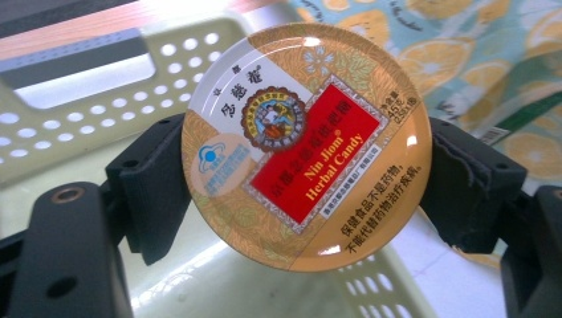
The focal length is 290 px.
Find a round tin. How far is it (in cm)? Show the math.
Pixel: (306, 137)
Edge pixels: (182, 147), (430, 147)
Size in pixels = 430 - 182 = 248 px
Actual size ≈ 6.1 cm
Distance from the camera = focal length × actual size / size in pixels = 290 × 6.1 / 248 = 7.1 cm
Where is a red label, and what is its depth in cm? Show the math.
Pixel: (301, 170)
Edge pixels: (275, 203), (356, 103)
Size in pixels = √((356 - 275)² + (203 - 103)²) = 129 px
Actual size ≈ 3.1 cm
Distance from the camera = focal length × actual size / size in pixels = 290 × 3.1 / 129 = 7.0 cm
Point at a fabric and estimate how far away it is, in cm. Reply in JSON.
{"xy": [475, 48], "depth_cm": 17.7}
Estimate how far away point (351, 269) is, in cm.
16.7
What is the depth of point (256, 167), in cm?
6.9
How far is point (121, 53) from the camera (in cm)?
17.8
